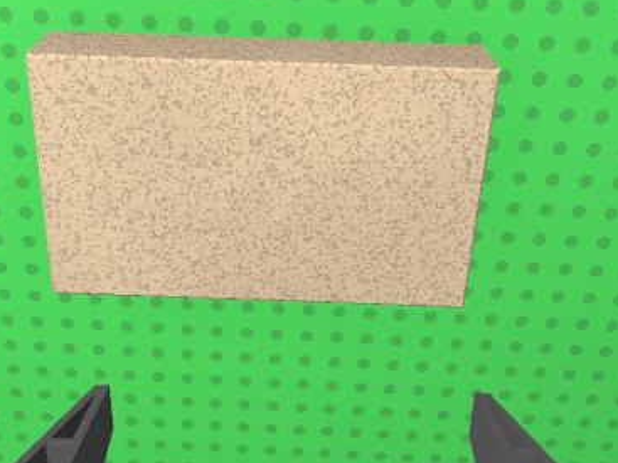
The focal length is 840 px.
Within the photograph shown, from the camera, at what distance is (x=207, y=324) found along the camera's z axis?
10.80 inches

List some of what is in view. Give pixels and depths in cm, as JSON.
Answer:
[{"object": "box", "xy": [261, 165], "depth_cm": 22.2}]

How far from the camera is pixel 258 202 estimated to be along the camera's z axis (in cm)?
22.7

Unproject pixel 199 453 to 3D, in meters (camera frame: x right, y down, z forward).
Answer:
(-0.039, 0.080, 0.298)

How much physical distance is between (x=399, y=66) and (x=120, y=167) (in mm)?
77

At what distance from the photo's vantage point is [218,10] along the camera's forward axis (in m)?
0.231

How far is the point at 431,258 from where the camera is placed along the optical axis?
0.235 metres

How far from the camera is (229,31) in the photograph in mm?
233

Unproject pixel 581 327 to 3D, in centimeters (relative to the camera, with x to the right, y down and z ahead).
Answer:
(8.9, 3.1, 27.6)

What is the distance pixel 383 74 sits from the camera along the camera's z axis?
0.697 ft

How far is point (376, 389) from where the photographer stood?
28.6 cm

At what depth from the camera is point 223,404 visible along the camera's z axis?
28.9cm
